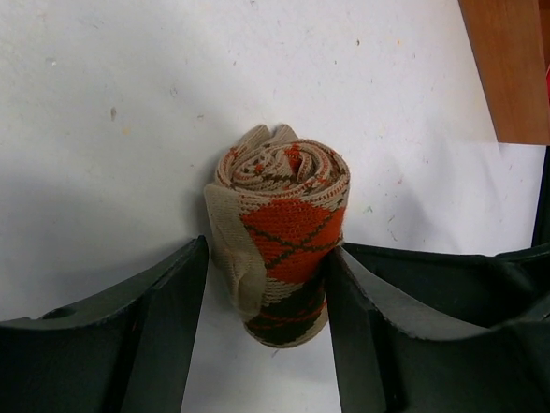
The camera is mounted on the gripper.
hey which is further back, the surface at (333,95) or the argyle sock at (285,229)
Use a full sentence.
Of the surface at (333,95) and the argyle sock at (285,229), the more distant from the viewpoint is the surface at (333,95).
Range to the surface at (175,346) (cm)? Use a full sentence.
The range from the camera to the surface at (175,346) is 10.6cm.
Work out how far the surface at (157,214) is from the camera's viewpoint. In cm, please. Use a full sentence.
Along the camera's viewing axis, the surface at (157,214) is 14.4cm out.
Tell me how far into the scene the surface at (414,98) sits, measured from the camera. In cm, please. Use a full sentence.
The distance from the camera to the surface at (414,98) is 25.7cm.
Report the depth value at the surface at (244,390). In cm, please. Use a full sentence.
The surface at (244,390) has a depth from the camera of 19.4cm.
